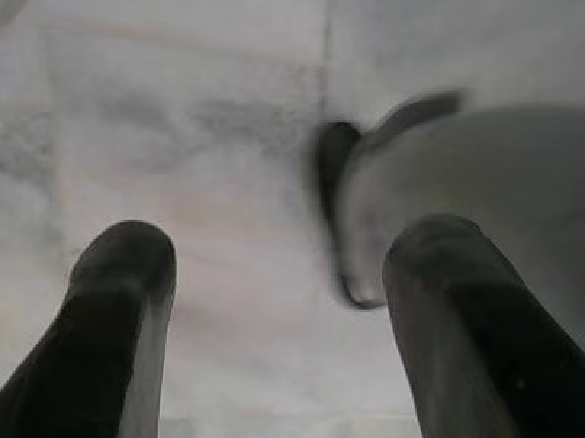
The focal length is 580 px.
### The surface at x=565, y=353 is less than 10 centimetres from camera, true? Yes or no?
yes

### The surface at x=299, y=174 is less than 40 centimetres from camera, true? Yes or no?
no

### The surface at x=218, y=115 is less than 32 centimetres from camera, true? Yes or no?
no

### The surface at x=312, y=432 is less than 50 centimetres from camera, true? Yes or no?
no

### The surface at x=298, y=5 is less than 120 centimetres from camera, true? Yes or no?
yes

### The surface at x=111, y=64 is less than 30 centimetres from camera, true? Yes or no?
no

